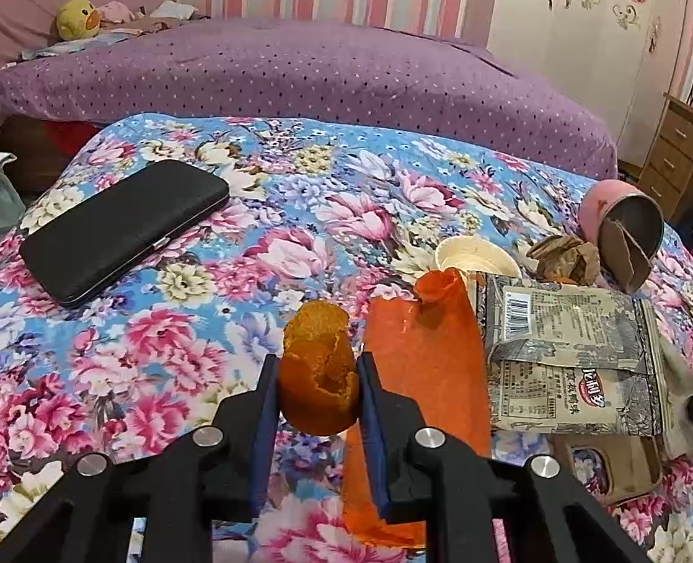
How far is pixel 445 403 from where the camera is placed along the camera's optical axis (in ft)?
0.557

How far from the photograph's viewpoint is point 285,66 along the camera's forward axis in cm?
81.9

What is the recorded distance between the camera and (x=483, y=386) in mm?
173

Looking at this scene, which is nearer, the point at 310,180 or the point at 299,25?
the point at 310,180

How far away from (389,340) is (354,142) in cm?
23.3

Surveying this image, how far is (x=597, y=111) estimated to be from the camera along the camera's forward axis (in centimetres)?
201.4

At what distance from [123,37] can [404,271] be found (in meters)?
1.779

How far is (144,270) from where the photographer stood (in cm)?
20.7

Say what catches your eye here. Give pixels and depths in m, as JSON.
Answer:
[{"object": "flat orange wrapper", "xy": [420, 367], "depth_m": 0.184}, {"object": "printed snack bag", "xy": [569, 355], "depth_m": 0.173}, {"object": "pink mug", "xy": [627, 219], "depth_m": 0.264}, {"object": "black case", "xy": [126, 231], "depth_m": 0.215}, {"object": "floral bedspread", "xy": [169, 374], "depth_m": 0.164}, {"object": "white paper cup", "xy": [473, 256], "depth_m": 0.248}]

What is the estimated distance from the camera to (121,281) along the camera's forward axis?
198 millimetres

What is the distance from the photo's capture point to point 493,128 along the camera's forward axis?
0.870 meters

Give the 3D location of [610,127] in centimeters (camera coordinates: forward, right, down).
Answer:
(206.7, 188.3, -105.3)

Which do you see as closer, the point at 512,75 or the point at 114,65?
the point at 114,65

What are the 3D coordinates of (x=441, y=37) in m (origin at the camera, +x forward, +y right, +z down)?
(2.285, 0.710, -1.728)

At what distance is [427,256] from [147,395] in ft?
0.642

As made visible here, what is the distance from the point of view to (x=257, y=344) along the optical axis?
0.188 meters

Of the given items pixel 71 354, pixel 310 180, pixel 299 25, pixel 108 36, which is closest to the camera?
pixel 71 354

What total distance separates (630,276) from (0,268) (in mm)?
469
